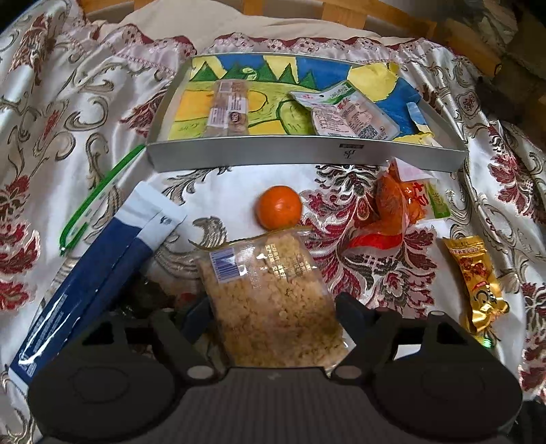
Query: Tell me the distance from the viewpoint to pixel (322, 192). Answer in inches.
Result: around 8.6 in
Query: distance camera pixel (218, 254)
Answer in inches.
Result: around 5.9 in
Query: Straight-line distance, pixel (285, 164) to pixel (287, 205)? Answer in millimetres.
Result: around 66 mm
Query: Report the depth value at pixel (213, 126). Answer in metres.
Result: around 0.210 m
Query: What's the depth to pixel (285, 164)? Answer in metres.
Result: around 0.227 m
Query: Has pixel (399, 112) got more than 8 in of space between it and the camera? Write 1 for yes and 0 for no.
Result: 1
